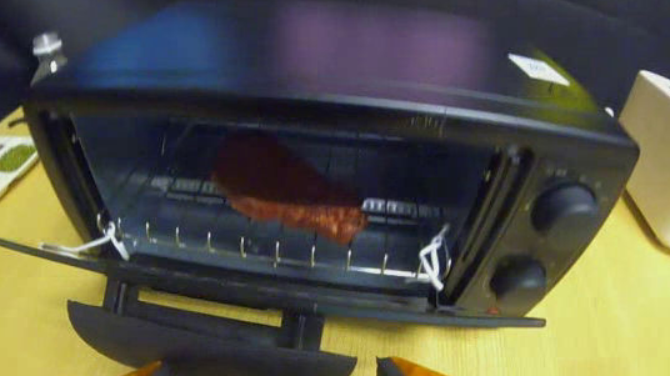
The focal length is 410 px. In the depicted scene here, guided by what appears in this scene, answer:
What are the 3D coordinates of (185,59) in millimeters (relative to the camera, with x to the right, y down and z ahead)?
(-77, -80, 199)

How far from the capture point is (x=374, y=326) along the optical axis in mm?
281

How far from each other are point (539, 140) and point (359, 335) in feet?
0.632

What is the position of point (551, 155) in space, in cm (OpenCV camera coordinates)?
(10.2, -1.8, 17.3)

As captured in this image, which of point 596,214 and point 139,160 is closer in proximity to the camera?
point 596,214

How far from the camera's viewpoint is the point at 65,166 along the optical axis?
0.212 meters

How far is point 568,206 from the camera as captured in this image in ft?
0.597

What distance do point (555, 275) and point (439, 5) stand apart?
564 mm

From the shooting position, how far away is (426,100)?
168 mm

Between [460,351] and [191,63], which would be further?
[460,351]

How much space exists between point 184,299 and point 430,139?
0.220 meters

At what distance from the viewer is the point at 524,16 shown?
0.618 metres

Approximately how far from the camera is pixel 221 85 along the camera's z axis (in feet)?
0.559

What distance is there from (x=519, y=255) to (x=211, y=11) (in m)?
0.298

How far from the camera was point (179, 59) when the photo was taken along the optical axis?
199 millimetres

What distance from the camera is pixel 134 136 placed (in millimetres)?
280

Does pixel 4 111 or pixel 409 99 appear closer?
pixel 409 99

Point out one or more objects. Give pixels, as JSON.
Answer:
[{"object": "curved door handle", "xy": [214, 356]}, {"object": "boxy black metal toaster oven", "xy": [320, 175]}]
